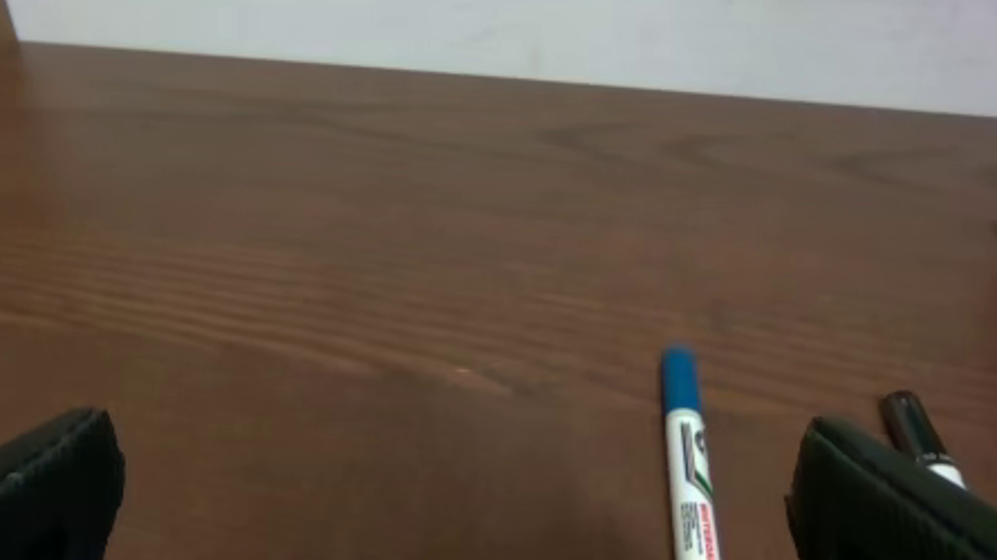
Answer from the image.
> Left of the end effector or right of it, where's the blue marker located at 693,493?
right
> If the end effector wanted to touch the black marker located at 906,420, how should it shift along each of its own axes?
18.9 cm to the right / 14.3 cm down / 15.7 cm forward
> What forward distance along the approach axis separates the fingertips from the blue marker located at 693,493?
around 11.7 cm
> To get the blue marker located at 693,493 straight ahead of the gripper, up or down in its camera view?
down
